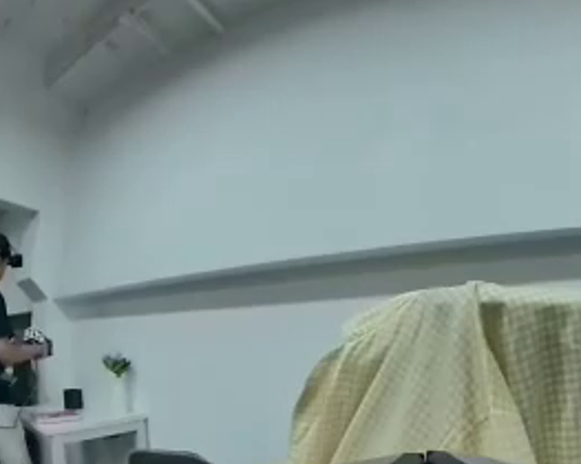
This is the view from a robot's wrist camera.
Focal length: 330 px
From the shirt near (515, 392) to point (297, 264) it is 1.25 m.
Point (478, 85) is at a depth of 1.13 m.
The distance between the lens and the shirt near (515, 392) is 0.16 m.
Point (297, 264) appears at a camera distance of 1.41 m.
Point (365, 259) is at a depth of 1.32 m.
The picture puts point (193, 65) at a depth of 2.26 m.
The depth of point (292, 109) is 1.63 m.
